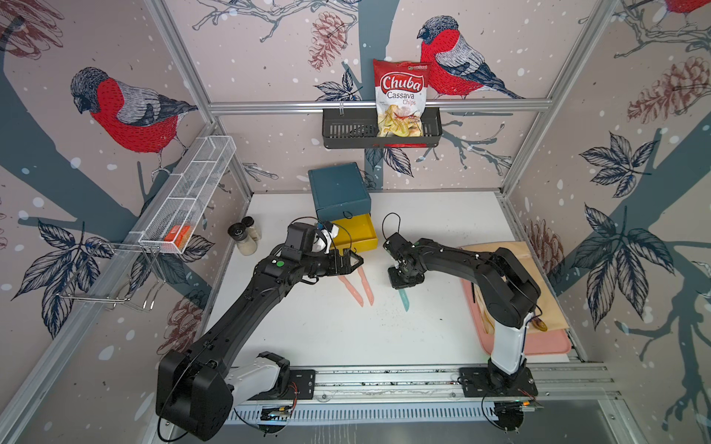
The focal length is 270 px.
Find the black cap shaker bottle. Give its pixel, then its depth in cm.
(246, 246), 98.5 cm
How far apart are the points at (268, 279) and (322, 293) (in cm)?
40.9
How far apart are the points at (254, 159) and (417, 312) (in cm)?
89.1
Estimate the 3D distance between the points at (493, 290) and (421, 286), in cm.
45.9
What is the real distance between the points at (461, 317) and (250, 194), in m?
1.017
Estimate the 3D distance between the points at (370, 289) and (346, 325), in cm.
14.5
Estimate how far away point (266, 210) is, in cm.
116.7
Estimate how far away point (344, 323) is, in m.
0.859
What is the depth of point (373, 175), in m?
1.234
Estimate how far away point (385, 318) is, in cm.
86.9
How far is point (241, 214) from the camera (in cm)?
121.0
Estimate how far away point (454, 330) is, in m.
0.837
